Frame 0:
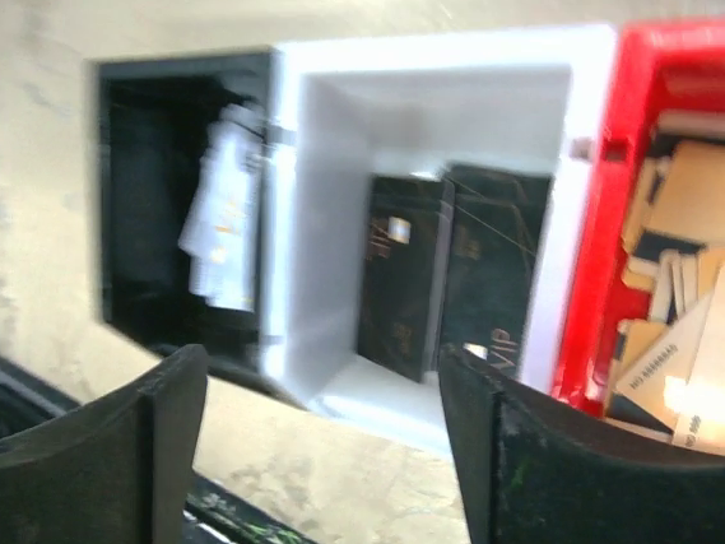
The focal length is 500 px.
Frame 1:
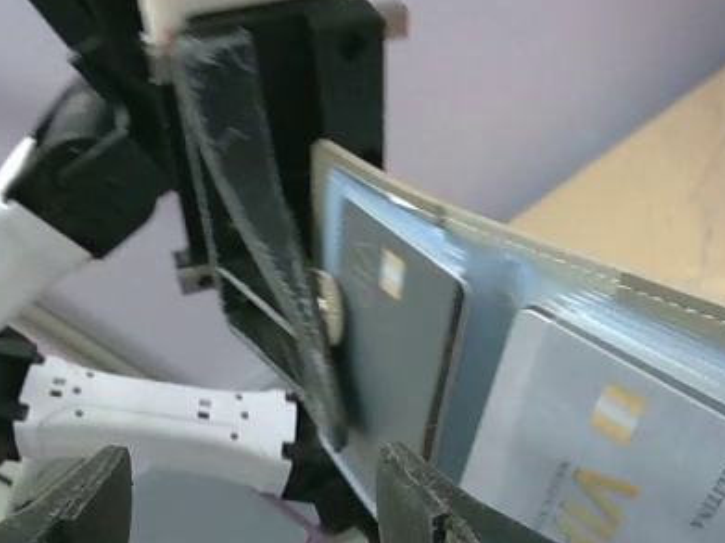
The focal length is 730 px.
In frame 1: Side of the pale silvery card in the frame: right.
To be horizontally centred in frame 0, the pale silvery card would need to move right.
